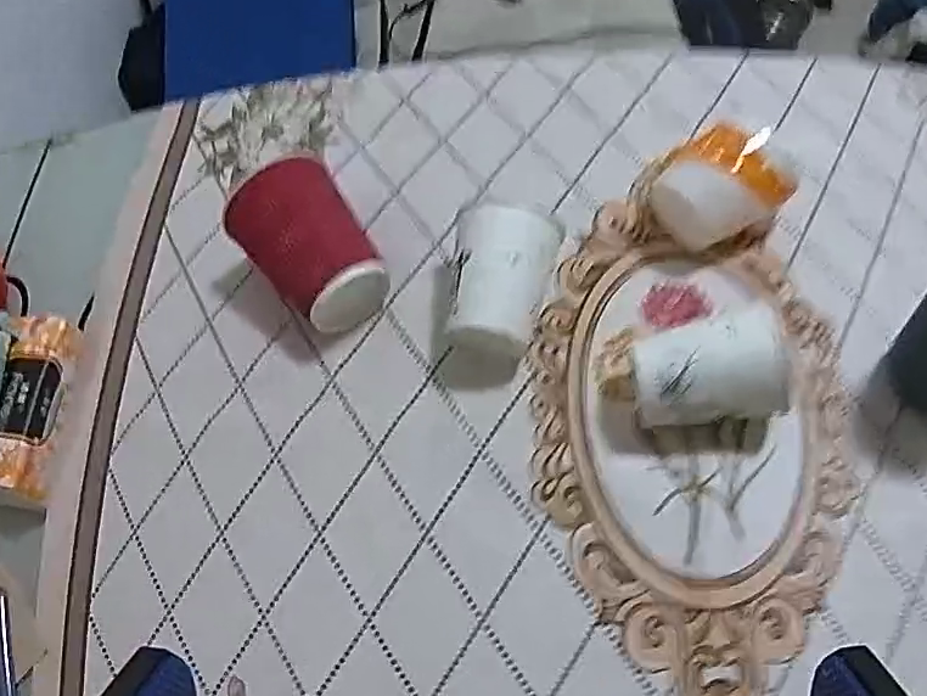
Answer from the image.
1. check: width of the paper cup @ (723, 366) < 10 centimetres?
Yep
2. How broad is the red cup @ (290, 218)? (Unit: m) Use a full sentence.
The real width of the red cup @ (290, 218) is roughly 0.071 metres.
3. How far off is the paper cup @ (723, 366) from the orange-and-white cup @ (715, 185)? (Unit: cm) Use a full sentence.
A string stretched from the orange-and-white cup @ (715, 185) to the paper cup @ (723, 366) would measure 13.6 centimetres.
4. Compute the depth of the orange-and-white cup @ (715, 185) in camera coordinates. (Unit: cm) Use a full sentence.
The range from the camera to the orange-and-white cup @ (715, 185) is 46.2 centimetres.
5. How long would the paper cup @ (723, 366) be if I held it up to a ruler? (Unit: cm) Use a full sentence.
Physically, the paper cup @ (723, 366) is about 9.3 centimetres in length.
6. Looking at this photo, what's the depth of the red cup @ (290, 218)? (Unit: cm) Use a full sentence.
From where the picture was taken, the red cup @ (290, 218) is about 45.8 centimetres away.
